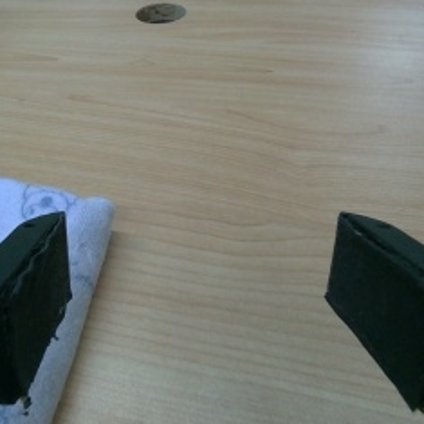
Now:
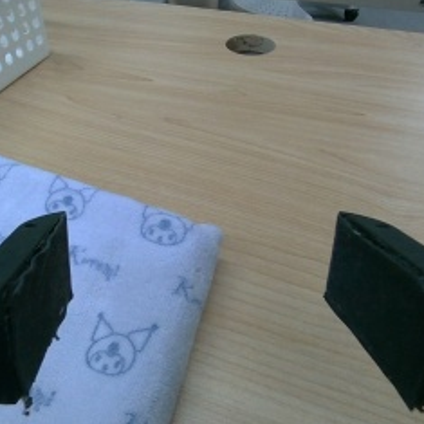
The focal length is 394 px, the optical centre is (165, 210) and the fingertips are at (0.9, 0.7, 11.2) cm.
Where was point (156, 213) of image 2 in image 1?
[37, 192]
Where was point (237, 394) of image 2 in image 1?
[132, 367]
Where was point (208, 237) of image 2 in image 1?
[94, 210]
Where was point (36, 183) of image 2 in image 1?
out of view
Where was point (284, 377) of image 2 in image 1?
[181, 344]
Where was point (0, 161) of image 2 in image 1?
out of view
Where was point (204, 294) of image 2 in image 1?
[93, 270]
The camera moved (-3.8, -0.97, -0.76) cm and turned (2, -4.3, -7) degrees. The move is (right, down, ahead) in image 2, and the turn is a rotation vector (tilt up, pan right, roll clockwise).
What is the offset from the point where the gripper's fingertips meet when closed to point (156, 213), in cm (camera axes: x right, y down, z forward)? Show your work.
Same point in image 1: (37, 192)
Lens distortion: small
Without the rotation = (37, 192) rotated by (-2, 4.3, 7) degrees = (71, 193)
Disparity in x = 71 - 156 = -85 px
Pixels from centre = 71 - 165 = -94 px
Depth = (focal length * move right - pixels from centre * move ahead) / disparity = (394 * (-3.8) - (-94) * (-0.76)) / (-85) = (-1497.2 - 71.44) / (-85) = -1568.64 / (-85) = 18.5 cm
Right of the camera = (x - centre x) * depth / focal length = (156 - 165) * 18.5 / 394 = -0.4 cm
Down from the camera = (y - centre y) * depth / focal length = (213 - 210) * 18.5 / 394 = 0.1 cm
Offset = (right, down, depth) - fingertips = (-0.4, 0.1, 18.5) - (0.9, 0.7, 11.2) = (-1.3, -0.6, 7.3) cm
Between the fingers? no
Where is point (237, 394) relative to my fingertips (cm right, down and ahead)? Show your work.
Same point in image 1: (132, 367)
Lens distortion: small
Without the rotation = (132, 367) rotated by (-2, 4.3, 7) degrees = (141, 379)
Disparity in x = 141 - 237 = -96 px
Pixels from centre = 141 - 165 = -24 px
Depth = (focal length * move right - pixels from centre * move ahead) / disparity = (394 * (-3.8) - (-24) * (-0.76)) / (-96) = (-1497.2 - 18.24) / (-96) = -1515.44 / (-96) = 15.8 cm
Right of the camera = (x - centre x) * depth / focal length = (237 - 165) * 15.8 / 394 = 2.9 cm
Down from the camera = (y - centre y) * depth / focal length = (394 - 210) * 15.8 / 394 = 7.4 cm
Offset = (right, down, depth) - fingertips = (2.9, 7.4, 15.8) - (0.9, 0.7, 11.2) = (2.0, 6.7, 4.6) cm
Between the fingers? no
